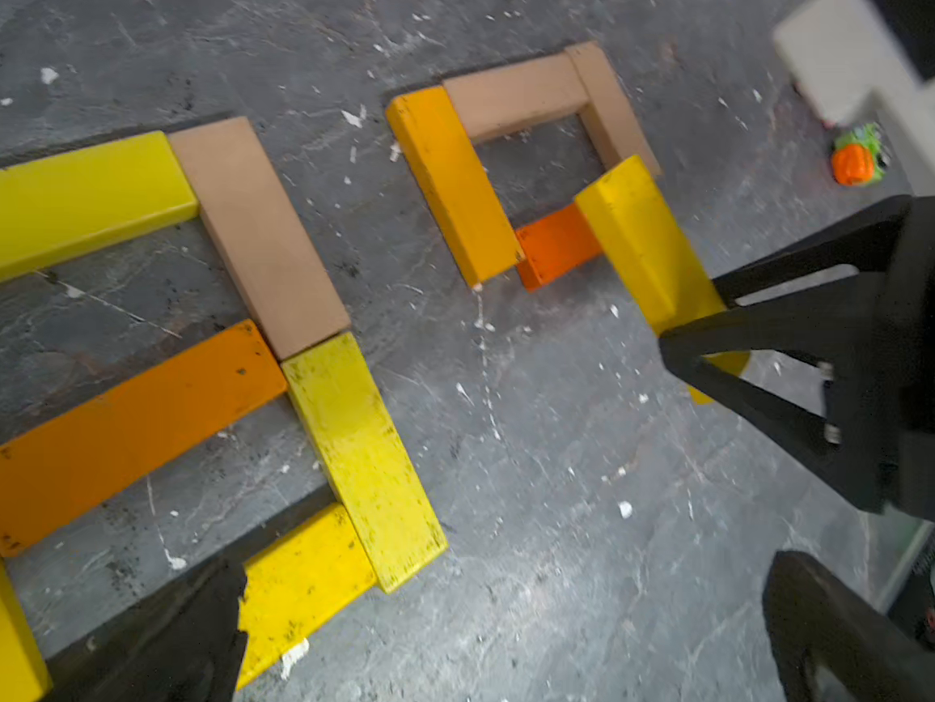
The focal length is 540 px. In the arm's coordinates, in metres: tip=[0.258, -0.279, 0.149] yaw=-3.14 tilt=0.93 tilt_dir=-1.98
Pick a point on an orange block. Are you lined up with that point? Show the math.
Orange block: pixel (81, 457)
Going straight down, the gripper lands at: (347, 549)
Gap right in the picture ≈ -0.084 m
Gap up in the picture ≈ 0.026 m
Picture right, in the arm's axes = (cos(yaw), sin(yaw)) = (cos(-3.14), sin(-3.14)) = (-1.000, -0.002)
Picture up, in the arm's axes = (-sin(yaw), cos(yaw)) = (0.002, -1.000)
Move = gap right * picture right + gap up * picture up = -0.084 * (-1.000, -0.002) + 0.026 * (0.002, -1.000) = (0.084, -0.026) m
New position = tip + move = (0.258, -0.279) + (0.084, -0.026) = (0.342, -0.305) m
Distance to move = sqrt(0.084^2 + (-0.026)^2) = 0.088 m
Lined up (within 0.02 m)? 0.088 >= 0.02, so no
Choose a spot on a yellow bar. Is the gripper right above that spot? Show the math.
Yellow bar: pixel (334, 393)
Going straight down, the gripper lands at: (347, 549)
Gap right in the picture ≈ -0.011 m
Gap up in the picture ≈ 0.051 m
Picture right, in the arm's axes = (cos(yaw), sin(yaw)) = (cos(-3.14), sin(-3.14)) = (-1.000, -0.002)
Picture up, in the arm's axes = (-sin(yaw), cos(yaw)) = (0.002, -1.000)
Move = gap right * picture right + gap up * picture up = -0.011 * (-1.000, -0.002) + 0.051 * (0.002, -1.000) = (0.011, -0.051) m
New position = tip + move = (0.258, -0.279) + (0.011, -0.051) = (0.269, -0.330) m
Distance to move = sqrt(0.011^2 + (-0.051)^2) = 0.052 m
Lined up (within 0.02 m)? 0.052 >= 0.02, so no
